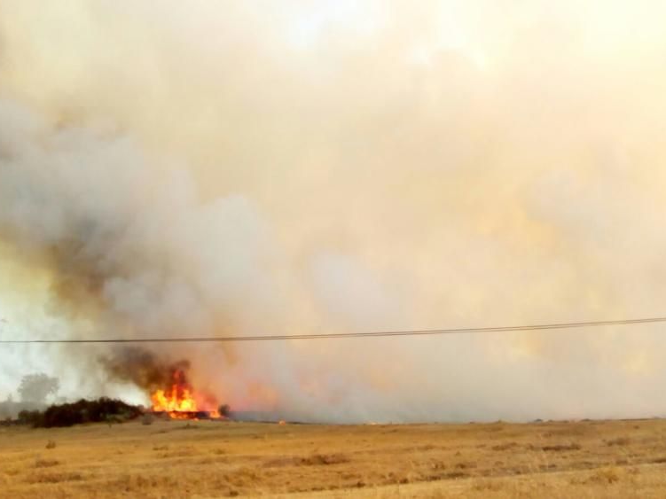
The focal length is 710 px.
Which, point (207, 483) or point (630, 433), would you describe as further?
point (630, 433)

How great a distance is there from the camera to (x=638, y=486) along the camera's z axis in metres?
29.5

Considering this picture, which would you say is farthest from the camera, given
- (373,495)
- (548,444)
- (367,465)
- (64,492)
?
(548,444)

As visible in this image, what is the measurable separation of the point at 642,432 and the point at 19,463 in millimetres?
50049

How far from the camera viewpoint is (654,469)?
3670 centimetres

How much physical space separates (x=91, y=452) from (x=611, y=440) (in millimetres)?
40986

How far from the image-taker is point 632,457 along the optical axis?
146ft

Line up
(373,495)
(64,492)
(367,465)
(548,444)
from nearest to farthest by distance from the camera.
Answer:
1. (373,495)
2. (64,492)
3. (367,465)
4. (548,444)

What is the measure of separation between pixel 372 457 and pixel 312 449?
757 centimetres

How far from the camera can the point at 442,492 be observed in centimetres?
3100

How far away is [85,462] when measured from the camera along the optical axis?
49.1m

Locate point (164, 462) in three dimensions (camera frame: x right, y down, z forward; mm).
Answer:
(-11308, 14293, 48090)

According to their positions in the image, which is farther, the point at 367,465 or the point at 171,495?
the point at 367,465

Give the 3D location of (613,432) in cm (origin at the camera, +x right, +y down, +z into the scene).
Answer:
(2457, 1609, 6203)

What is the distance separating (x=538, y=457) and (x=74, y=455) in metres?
34.1

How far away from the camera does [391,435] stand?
68160mm

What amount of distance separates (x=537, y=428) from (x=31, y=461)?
4639 cm

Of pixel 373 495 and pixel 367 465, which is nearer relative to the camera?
pixel 373 495

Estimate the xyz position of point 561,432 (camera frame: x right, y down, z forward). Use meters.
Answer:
(20.96, 16.72, 64.88)

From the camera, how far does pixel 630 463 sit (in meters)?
41.7

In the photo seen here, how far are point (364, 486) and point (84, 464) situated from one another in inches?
830

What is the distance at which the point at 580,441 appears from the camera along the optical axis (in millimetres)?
55159

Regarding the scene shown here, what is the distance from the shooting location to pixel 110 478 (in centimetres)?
4055
